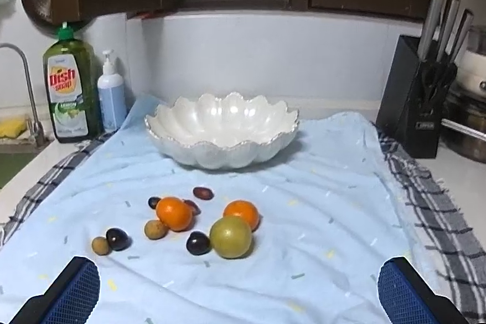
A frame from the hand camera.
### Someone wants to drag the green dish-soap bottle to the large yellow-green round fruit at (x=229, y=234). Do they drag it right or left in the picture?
right

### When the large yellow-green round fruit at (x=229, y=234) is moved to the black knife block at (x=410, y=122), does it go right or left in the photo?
right

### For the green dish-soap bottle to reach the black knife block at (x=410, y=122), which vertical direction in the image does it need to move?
down

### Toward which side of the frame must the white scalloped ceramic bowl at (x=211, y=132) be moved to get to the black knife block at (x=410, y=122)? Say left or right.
right

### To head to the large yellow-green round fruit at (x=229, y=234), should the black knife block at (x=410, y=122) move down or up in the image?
down

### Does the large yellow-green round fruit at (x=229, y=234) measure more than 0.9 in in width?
yes

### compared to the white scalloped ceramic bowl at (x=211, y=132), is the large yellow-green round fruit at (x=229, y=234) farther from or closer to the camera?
closer

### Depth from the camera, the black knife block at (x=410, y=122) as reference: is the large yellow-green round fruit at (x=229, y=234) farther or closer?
closer

